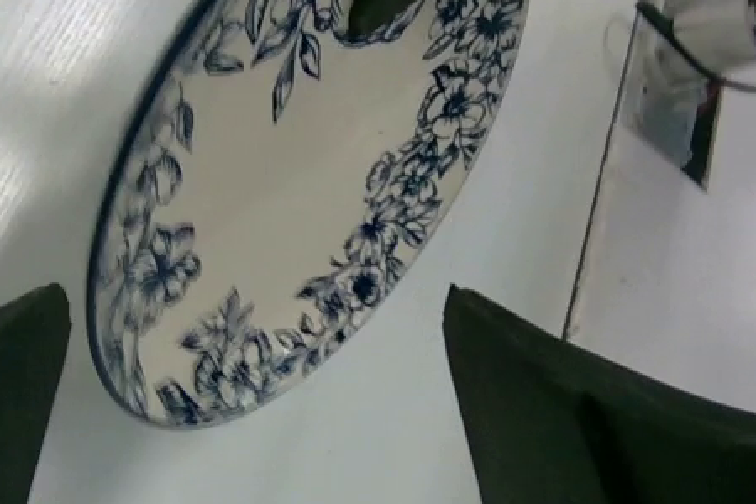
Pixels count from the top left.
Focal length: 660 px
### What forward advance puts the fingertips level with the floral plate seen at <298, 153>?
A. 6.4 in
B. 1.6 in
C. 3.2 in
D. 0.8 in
C

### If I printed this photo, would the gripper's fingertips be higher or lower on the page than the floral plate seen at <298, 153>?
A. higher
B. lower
B

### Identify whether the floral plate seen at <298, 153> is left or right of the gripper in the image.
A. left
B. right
B

